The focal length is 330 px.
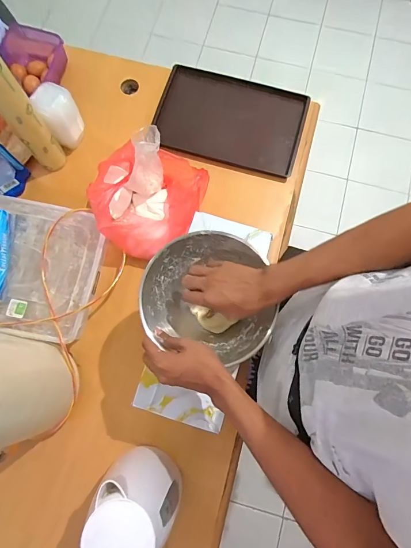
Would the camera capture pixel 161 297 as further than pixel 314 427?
Yes

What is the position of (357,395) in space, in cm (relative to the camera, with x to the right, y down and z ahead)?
(14.3, 11.4, 31.5)

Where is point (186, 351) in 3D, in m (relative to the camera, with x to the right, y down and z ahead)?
(-0.028, 0.114, 0.489)

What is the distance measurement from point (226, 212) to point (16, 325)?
1.808 ft

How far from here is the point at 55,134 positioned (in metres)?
0.78

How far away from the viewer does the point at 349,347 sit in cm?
34.6

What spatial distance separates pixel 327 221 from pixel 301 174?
3.417 ft

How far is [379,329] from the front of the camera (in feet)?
1.04

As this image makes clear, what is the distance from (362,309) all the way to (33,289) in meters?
0.64

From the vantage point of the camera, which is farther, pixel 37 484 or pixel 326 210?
pixel 326 210

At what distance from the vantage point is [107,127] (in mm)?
907

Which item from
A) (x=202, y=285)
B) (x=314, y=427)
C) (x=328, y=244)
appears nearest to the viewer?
(x=314, y=427)

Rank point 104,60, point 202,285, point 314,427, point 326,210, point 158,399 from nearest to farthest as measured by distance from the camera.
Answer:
point 314,427, point 202,285, point 158,399, point 104,60, point 326,210

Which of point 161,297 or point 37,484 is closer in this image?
point 161,297

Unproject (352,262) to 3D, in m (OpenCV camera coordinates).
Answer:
(0.191, -0.015, 0.434)

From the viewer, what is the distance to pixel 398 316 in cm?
29.5

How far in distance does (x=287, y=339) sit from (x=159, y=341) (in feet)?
0.64

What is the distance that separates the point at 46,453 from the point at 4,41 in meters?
1.05

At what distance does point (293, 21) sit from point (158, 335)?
2286mm

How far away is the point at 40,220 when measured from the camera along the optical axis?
29.46 inches

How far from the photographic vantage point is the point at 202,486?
2.185 ft

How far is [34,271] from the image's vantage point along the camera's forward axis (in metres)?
0.71

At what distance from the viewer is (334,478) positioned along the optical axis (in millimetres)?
357
